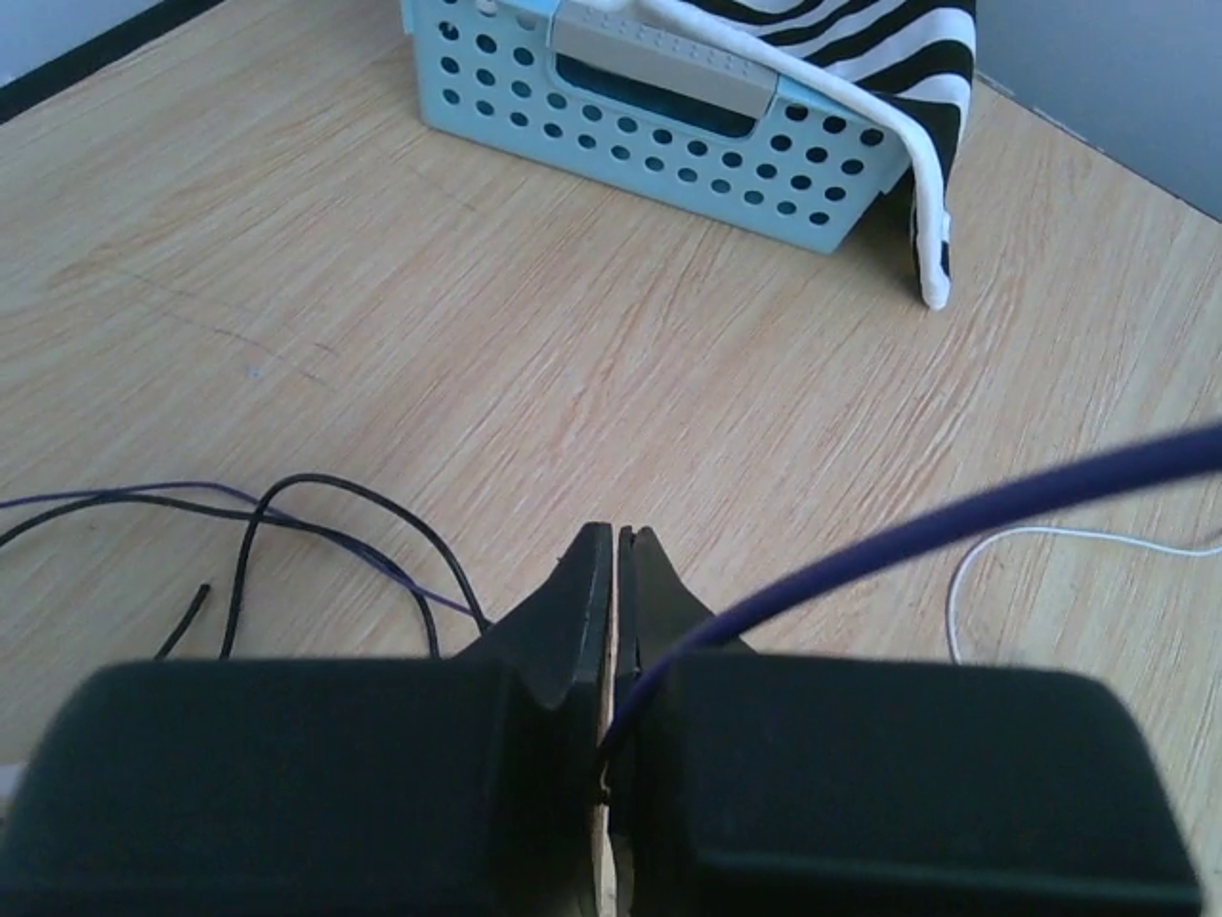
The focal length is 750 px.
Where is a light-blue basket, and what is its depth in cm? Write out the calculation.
Pixel: (795, 172)
Edge pixels: (412, 35), (886, 189)
Apparent size = sqrt((886 - 412)^2 + (189 - 35)^2) = 498 px
True size: about 19.1 cm
Distance from the camera = focal length * true size / apparent size = 750 * 19.1 / 498 = 28.8 cm
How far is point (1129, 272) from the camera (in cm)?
36.9
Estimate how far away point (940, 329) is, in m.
0.330
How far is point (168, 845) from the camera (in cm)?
3.0
